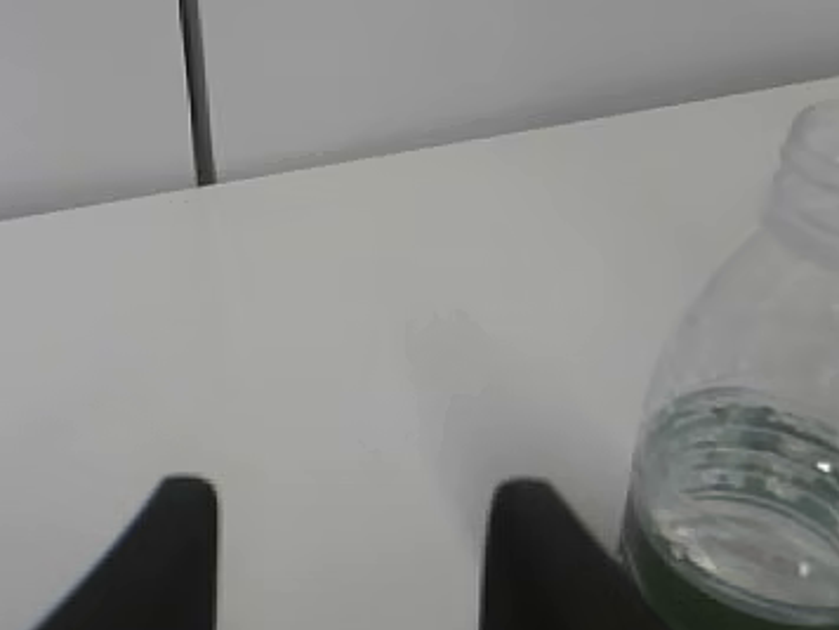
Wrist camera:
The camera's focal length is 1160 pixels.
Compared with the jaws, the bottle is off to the right.
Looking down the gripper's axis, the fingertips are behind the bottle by 0.09 m.
